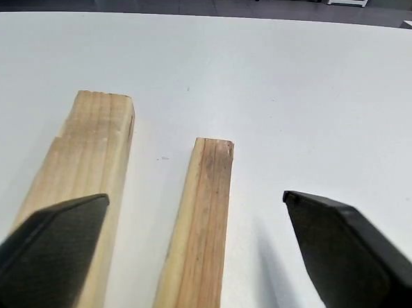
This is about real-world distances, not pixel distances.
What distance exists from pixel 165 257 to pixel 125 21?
0.293 m

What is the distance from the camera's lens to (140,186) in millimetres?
132

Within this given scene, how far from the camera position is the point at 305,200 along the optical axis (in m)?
0.084

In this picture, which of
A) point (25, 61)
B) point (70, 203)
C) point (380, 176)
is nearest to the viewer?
point (70, 203)

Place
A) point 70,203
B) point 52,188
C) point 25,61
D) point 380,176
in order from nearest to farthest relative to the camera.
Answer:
1. point 70,203
2. point 52,188
3. point 380,176
4. point 25,61

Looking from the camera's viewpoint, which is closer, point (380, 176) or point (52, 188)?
point (52, 188)

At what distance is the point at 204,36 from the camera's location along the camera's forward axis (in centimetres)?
26.7

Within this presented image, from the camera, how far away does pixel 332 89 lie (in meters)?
0.209

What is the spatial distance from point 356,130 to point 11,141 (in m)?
0.262

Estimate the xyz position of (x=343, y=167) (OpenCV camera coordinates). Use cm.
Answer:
(9.7, 1.0, 15.0)

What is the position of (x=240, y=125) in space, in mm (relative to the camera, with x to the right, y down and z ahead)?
(28, -23, 173)

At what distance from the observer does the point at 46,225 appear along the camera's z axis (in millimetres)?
58

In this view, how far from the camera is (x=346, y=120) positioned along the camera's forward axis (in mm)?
180

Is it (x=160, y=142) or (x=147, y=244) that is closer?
(x=147, y=244)

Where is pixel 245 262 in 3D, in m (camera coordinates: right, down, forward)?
(0.020, 0.057, 0.105)

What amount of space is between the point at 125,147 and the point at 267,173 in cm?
9.5

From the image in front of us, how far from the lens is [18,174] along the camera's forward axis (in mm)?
134

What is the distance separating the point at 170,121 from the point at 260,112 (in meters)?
0.077

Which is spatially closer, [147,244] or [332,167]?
[147,244]

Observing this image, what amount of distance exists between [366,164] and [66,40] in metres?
0.317

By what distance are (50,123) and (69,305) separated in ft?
0.474

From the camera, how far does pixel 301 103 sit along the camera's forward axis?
19.2cm

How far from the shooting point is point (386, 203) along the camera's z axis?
134 millimetres
